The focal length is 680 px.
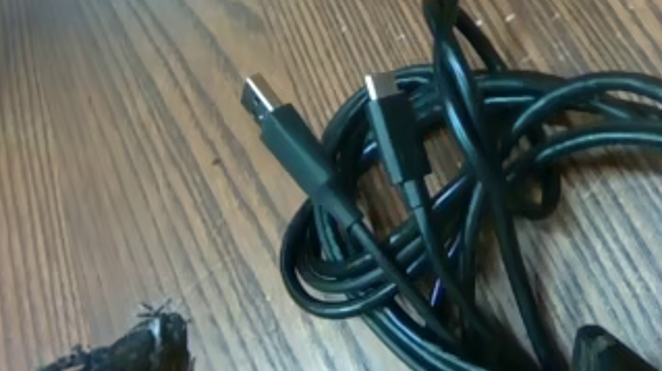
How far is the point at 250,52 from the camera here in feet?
0.854

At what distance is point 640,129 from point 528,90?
35mm

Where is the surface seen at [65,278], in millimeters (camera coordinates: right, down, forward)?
(-108, 37, 290)

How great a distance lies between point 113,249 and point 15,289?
0.059 m

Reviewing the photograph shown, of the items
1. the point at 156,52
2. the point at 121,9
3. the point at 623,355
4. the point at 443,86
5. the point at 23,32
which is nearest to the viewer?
the point at 623,355

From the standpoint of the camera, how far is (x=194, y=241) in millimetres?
256

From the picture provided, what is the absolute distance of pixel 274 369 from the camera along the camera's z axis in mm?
226

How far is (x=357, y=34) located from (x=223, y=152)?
0.224ft

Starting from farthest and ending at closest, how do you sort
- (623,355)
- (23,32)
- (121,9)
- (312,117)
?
(23,32) → (121,9) → (312,117) → (623,355)

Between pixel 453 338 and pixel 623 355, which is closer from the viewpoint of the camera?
pixel 623 355

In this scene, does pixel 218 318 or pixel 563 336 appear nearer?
pixel 563 336

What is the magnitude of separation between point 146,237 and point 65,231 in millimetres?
48

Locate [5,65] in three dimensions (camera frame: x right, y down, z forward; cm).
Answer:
(-16.5, -6.2, 35.1)

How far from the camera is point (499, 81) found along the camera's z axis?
0.590ft

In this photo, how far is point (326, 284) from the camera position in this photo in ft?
0.640

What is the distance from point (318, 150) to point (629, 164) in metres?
0.084

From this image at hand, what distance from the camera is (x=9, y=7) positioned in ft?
1.188

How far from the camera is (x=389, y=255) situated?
17.7 cm

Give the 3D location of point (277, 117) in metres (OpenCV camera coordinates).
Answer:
(-0.014, -0.018, 0.180)

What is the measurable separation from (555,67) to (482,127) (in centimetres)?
4.8

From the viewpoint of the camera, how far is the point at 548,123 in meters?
0.183

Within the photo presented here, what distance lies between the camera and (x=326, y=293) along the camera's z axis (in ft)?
0.644
